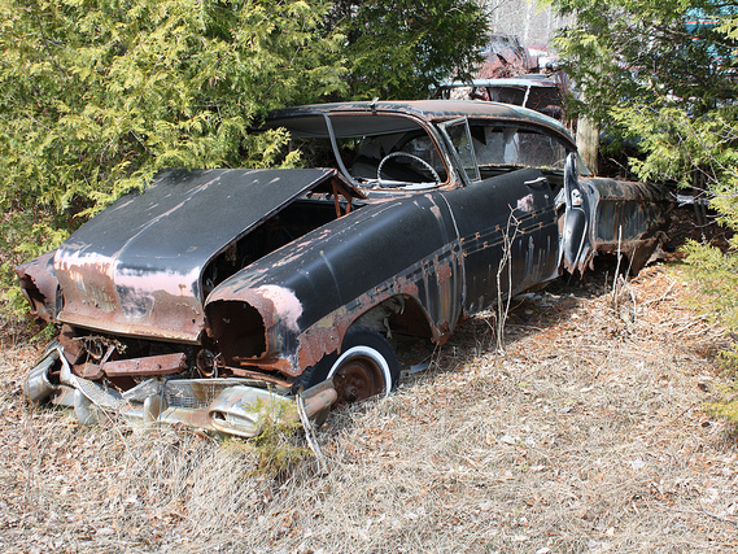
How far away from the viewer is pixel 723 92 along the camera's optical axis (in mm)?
6348

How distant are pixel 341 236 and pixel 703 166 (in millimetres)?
4351

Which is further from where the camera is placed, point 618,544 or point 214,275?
point 214,275

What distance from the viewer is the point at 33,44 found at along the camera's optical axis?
17.0 feet

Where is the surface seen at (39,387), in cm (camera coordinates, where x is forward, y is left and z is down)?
(401, 196, 66)

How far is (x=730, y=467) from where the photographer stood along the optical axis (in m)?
3.41

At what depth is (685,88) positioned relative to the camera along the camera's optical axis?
6.51m

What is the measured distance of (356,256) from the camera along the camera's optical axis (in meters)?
3.71

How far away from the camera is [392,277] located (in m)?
3.88

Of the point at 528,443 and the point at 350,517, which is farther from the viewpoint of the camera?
the point at 528,443

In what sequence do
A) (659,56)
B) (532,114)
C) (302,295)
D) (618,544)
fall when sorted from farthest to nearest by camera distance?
1. (659,56)
2. (532,114)
3. (302,295)
4. (618,544)

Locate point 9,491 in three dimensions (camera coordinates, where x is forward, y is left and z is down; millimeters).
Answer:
(3359, 1792, 1067)

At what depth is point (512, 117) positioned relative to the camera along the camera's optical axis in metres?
5.35

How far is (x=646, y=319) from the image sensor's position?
212 inches

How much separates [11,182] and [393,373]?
326 centimetres

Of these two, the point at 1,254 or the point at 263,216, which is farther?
the point at 1,254

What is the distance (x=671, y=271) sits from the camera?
14.3ft

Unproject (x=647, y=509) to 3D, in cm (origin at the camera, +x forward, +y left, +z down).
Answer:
(310, -126, 105)

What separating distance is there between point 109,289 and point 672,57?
18.8 feet

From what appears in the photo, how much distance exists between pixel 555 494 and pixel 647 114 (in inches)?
176

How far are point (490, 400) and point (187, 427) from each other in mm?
1783

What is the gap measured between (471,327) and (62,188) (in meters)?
3.34

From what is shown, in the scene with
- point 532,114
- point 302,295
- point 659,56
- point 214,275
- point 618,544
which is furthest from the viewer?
point 659,56
